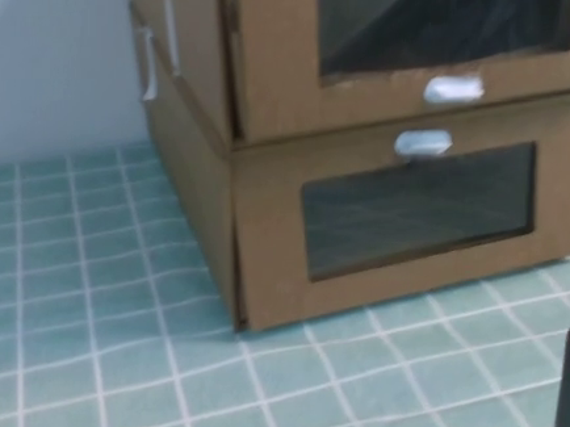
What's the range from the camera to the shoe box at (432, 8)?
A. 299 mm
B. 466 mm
B. 466 mm
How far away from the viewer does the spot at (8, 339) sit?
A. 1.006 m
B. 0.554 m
B. 0.554 m
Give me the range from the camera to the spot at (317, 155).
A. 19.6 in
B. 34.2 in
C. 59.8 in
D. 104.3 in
A. 19.6 in
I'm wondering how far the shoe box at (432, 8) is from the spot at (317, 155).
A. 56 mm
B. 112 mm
B. 112 mm
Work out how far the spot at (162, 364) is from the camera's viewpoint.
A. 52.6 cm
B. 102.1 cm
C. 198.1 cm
A. 52.6 cm
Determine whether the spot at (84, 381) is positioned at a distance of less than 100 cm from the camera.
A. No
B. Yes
B. Yes
